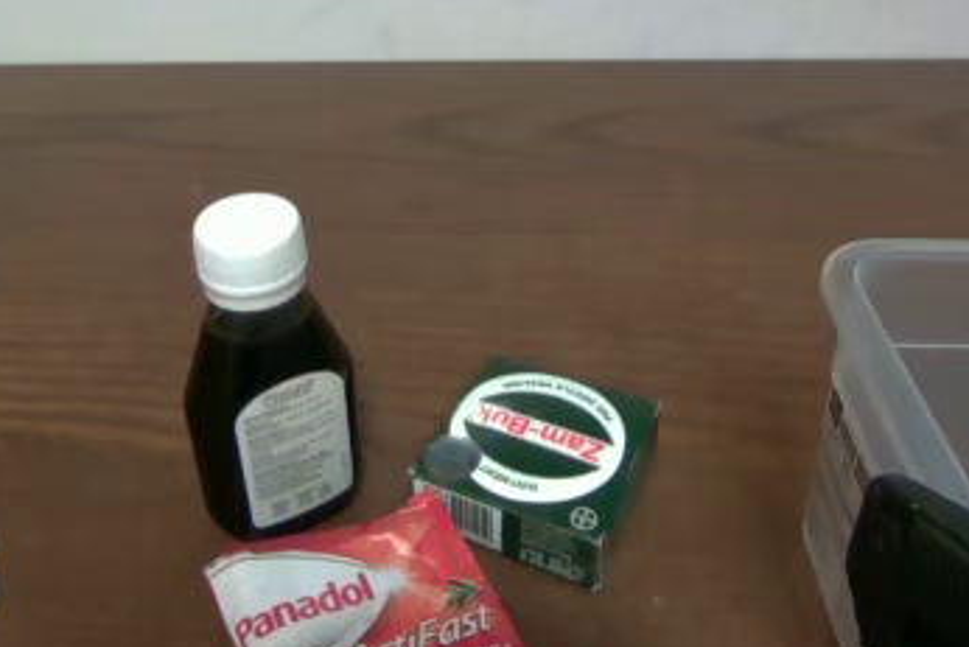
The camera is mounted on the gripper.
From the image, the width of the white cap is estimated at 3 cm.
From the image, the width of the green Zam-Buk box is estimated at 6 cm.
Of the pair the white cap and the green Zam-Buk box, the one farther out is the green Zam-Buk box.
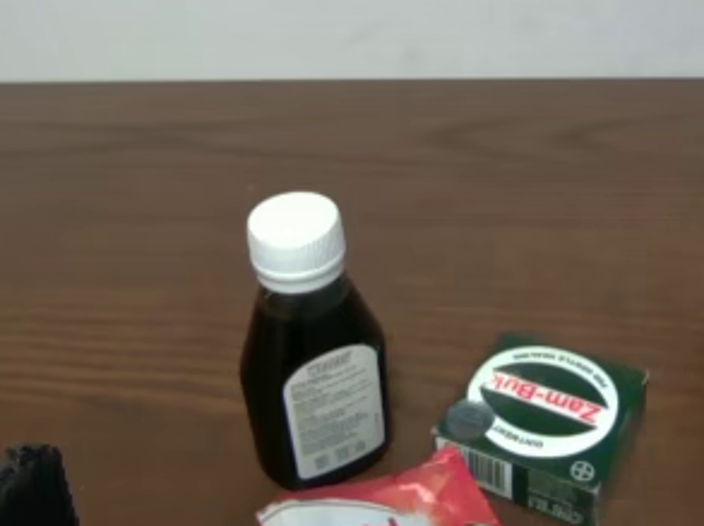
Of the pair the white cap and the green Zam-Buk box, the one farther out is the green Zam-Buk box.
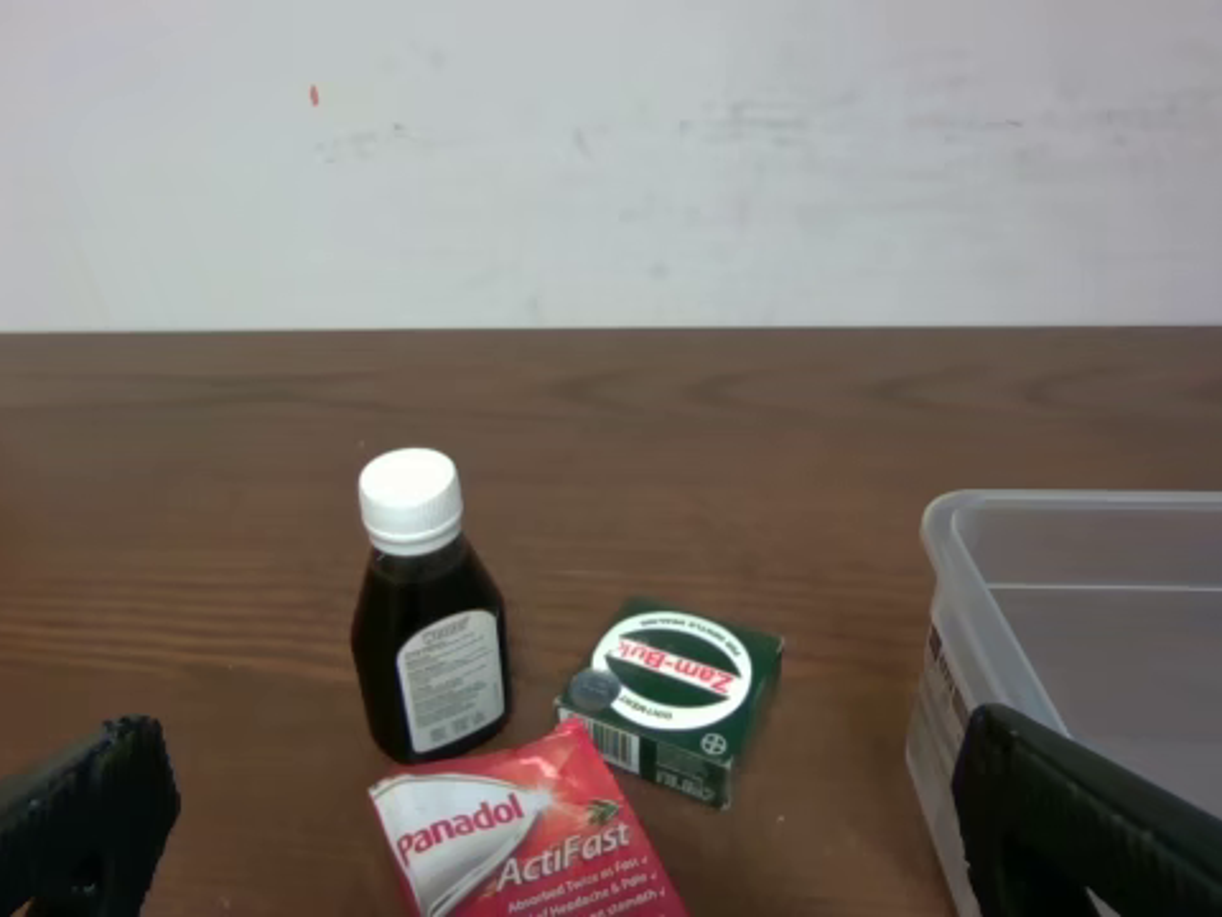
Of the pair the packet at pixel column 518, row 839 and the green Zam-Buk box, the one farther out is the green Zam-Buk box.
